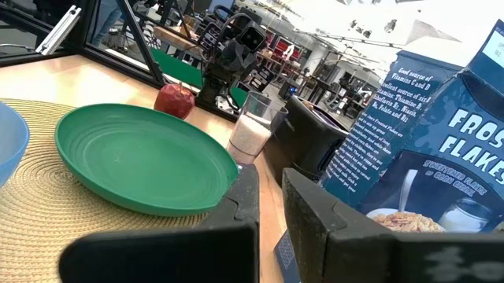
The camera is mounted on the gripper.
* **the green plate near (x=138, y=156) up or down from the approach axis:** down
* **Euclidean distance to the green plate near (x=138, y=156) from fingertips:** 32.3 cm
